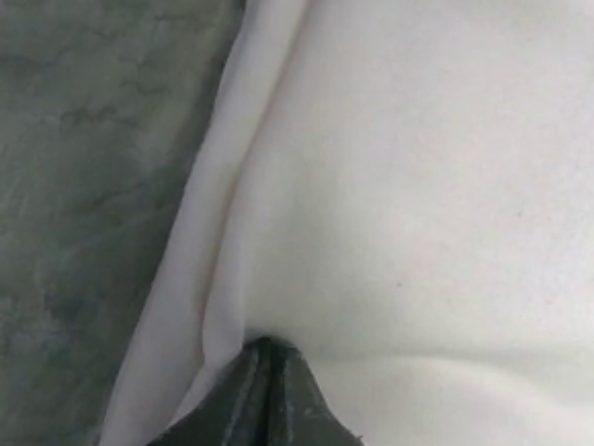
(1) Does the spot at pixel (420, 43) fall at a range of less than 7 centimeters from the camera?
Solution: No.
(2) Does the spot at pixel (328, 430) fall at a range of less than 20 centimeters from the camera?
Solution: Yes.
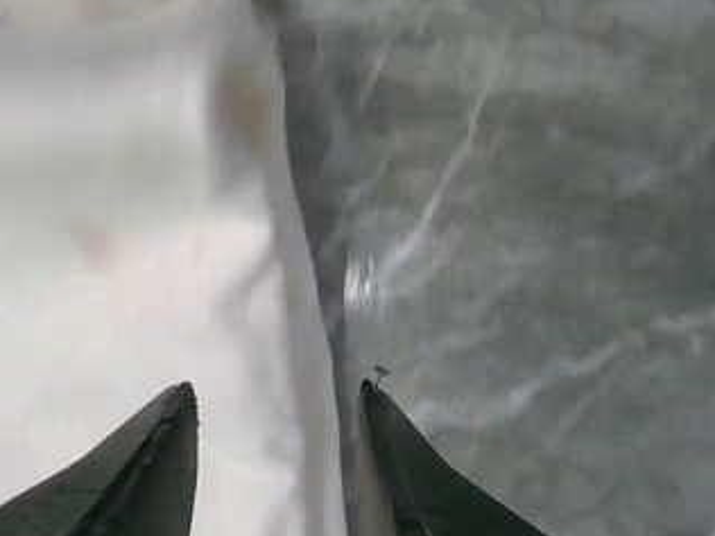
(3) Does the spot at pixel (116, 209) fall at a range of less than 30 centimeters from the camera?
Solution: Yes.
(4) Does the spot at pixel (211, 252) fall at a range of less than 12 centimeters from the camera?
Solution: No.
